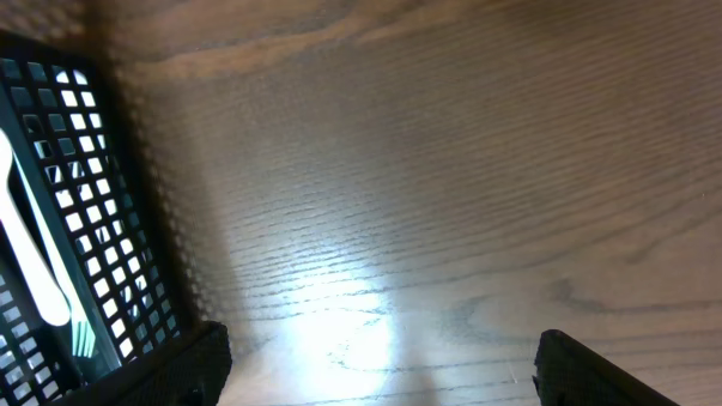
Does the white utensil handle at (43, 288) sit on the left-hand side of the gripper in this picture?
yes
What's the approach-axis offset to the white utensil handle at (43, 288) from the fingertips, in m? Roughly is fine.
0.15 m
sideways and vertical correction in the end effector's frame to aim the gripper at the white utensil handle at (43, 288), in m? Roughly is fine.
0.23 m left and 0.09 m down
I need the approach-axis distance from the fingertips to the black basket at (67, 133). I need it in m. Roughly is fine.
0.12 m
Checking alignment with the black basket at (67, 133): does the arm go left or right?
left
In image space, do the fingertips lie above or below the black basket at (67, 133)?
below
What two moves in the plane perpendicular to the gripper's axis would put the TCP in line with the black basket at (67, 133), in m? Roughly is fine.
0.16 m left and 0.03 m up
